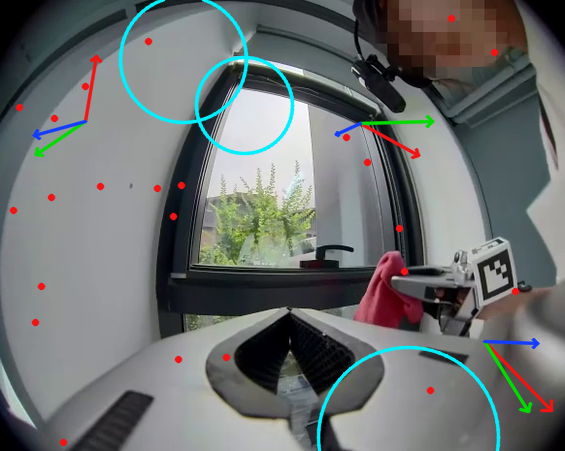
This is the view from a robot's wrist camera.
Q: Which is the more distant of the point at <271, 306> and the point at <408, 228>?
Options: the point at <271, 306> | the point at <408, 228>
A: the point at <408, 228>
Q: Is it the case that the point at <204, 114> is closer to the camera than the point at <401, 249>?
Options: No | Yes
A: Yes
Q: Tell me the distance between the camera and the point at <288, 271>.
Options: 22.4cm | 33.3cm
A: 33.3cm
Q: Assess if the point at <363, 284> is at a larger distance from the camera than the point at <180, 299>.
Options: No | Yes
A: Yes
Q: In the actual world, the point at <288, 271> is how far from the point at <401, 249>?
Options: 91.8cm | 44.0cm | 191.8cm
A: 44.0cm
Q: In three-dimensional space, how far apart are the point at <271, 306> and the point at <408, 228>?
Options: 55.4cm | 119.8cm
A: 55.4cm
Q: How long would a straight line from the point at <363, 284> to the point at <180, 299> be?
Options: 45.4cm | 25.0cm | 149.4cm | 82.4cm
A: 45.4cm
